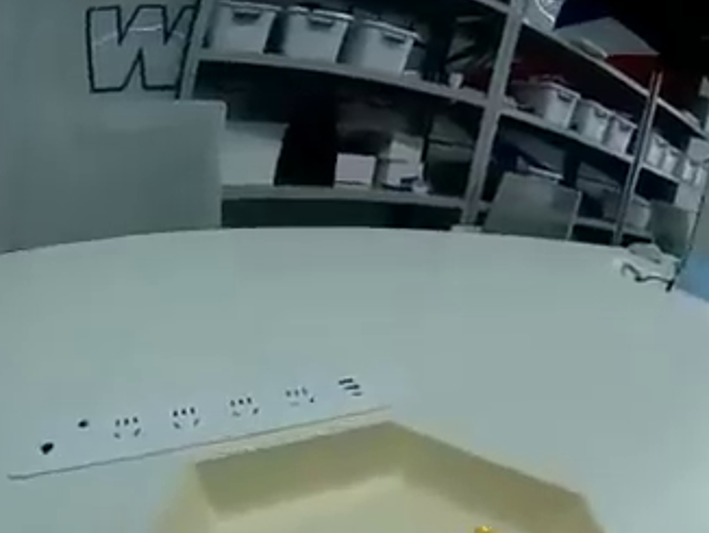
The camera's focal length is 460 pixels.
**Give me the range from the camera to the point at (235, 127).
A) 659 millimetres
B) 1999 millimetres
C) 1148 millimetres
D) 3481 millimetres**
B

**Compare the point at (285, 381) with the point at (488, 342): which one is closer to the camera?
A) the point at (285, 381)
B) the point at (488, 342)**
A

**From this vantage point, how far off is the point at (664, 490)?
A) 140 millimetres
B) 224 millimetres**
B

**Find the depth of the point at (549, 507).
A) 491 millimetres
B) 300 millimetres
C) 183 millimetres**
C

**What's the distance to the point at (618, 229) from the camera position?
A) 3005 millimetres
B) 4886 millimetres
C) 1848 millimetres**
A

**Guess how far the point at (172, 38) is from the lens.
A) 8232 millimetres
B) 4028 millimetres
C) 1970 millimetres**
C

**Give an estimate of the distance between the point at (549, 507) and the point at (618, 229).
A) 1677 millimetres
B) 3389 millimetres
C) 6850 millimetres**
B

